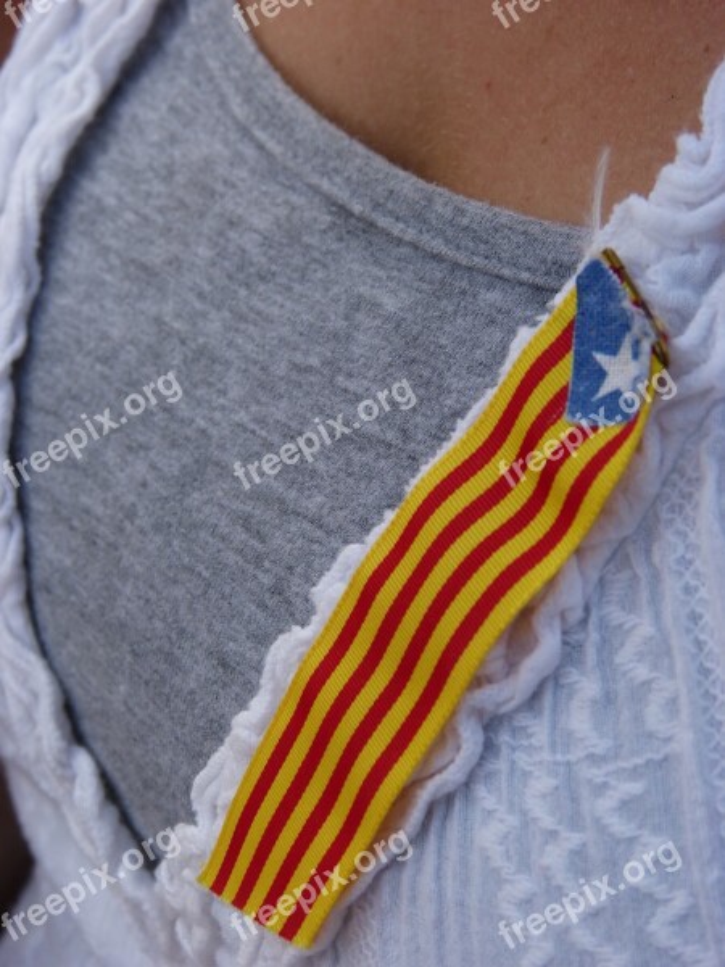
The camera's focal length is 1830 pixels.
What is the longest dimension of the striped ribbon near (418, 632)?
12.0 cm
will need to grip the striped ribbon near (418, 632), how wide is it
2.5 cm
